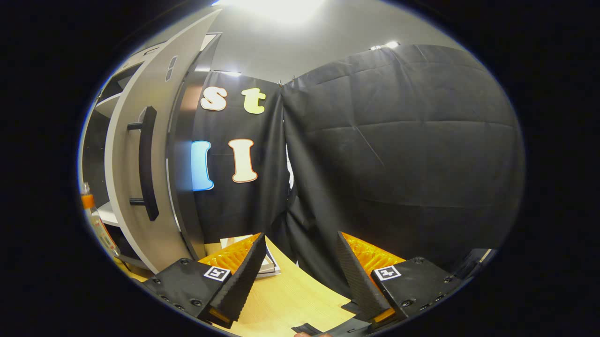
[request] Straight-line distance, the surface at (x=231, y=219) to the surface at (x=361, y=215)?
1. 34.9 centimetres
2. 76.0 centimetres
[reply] 2
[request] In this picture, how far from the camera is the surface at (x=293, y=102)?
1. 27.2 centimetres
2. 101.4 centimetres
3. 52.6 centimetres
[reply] 2
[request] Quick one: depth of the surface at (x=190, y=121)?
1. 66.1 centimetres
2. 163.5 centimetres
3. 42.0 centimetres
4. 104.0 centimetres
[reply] 3
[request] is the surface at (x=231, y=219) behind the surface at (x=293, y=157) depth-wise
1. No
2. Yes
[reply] 1
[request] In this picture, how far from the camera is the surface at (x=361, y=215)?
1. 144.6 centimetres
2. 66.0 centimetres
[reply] 2
